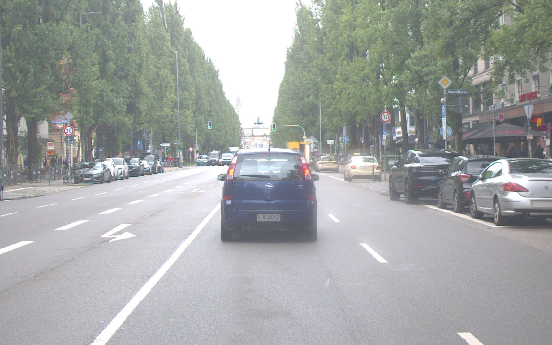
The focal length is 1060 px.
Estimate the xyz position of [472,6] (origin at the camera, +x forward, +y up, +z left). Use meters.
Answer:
(35.83, 5.55, -6.64)

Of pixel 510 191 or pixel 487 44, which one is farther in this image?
pixel 487 44

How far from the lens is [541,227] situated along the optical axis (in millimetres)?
21903

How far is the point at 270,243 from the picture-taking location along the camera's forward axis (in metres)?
17.9

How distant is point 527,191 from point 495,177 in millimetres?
2745

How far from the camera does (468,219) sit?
24622 millimetres

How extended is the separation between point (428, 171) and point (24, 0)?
40029 millimetres

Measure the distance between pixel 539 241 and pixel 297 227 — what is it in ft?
14.3

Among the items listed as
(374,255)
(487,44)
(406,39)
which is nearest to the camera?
(374,255)

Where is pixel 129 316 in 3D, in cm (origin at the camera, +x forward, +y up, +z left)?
(990, -133, 137)

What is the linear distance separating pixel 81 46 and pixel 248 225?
57229 millimetres

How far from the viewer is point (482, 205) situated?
24690 millimetres

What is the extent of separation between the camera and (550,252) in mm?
16649

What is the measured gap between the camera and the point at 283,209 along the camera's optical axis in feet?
57.1

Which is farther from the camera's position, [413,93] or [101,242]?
[413,93]

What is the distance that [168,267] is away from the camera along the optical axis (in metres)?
14.2

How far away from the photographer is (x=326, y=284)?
1245cm

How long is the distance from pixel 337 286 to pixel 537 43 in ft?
80.7

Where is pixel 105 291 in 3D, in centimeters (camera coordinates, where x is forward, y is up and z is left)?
(1156, -129, 185)

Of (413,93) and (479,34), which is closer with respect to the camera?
(479,34)

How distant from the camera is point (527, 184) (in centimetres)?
2151

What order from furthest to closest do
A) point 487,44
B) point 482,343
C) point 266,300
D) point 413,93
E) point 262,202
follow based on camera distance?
1. point 413,93
2. point 487,44
3. point 262,202
4. point 266,300
5. point 482,343

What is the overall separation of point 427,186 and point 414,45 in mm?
32030
